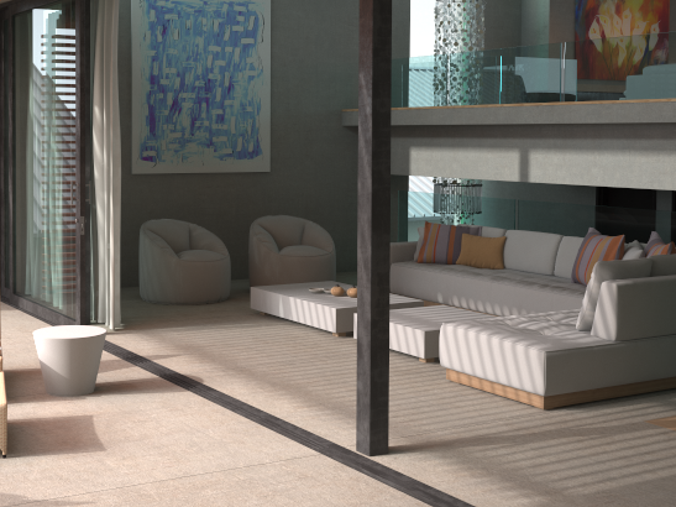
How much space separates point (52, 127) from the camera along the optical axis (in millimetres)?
9361

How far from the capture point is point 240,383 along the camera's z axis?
734 centimetres

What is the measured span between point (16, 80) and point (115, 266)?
2330 millimetres

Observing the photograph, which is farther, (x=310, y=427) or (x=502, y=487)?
(x=310, y=427)

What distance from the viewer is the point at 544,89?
34.7 feet

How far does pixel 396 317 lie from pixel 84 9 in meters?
3.52

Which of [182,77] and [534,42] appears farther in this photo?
[534,42]

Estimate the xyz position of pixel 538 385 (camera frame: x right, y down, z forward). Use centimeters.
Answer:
(120, 78, 675)

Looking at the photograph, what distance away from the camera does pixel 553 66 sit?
34.3 ft

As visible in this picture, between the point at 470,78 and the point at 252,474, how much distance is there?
6.87m

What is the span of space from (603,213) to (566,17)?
14.3ft

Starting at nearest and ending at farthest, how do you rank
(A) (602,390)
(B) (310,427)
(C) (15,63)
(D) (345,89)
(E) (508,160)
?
(B) (310,427) → (A) (602,390) → (C) (15,63) → (E) (508,160) → (D) (345,89)

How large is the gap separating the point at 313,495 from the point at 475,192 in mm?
8695

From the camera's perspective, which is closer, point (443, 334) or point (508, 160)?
point (443, 334)

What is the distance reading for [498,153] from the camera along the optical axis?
11.3 m

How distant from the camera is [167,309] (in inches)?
407

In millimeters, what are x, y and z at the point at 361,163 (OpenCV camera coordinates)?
(121, -467, 5675)

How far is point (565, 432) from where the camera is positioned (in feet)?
20.8

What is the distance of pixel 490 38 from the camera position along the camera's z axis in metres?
14.3

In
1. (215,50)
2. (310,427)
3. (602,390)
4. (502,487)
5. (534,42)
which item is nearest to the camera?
(502,487)

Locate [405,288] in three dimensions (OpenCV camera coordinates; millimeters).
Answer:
(651, 334, 10702)

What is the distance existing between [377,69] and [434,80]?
6.50 metres

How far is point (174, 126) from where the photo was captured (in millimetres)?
11878
